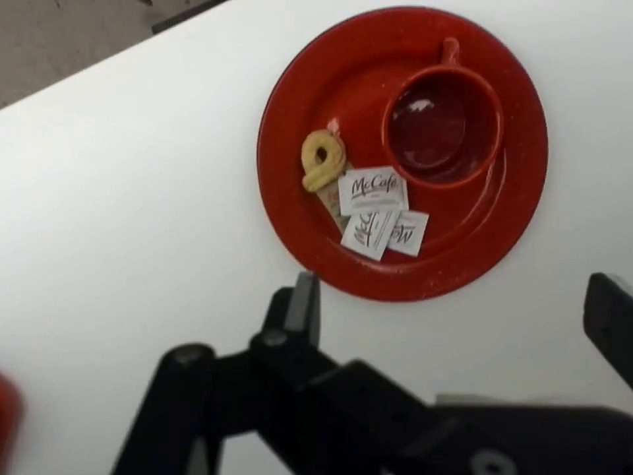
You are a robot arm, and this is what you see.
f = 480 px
The red cup seen at <441, 129> to the red plate seen at <504, 218>, how far? Give it in m. Digits only.

0.105

Looking at this photo, would you say the spot at <126, 377> is nearer to the camera than the red plate seen at <504, 218>? Return a boolean.

False

What's the depth of the red cup seen at <441, 129> in this frame? Give it in m. Digits only.

0.433

Is the spot at <413, 392> more distant from the camera than 0.9 m? Return a boolean.

False

What distance is the spot at <407, 312> from the camera at? Give it in m. Digits only.

0.495

Looking at this photo, what's the depth of the spot at <197, 239>? Give it in m. Digits only.

0.492

